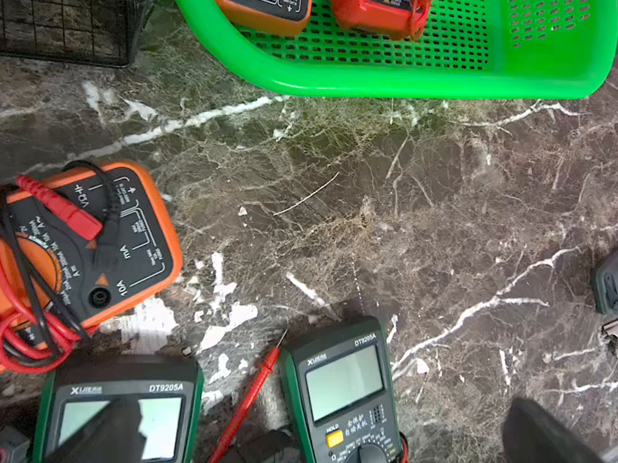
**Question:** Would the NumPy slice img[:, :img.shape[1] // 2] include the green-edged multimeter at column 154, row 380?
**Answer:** yes

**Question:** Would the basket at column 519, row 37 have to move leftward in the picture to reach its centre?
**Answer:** yes

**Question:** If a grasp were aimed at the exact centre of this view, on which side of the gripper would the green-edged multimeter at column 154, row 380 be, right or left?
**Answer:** left

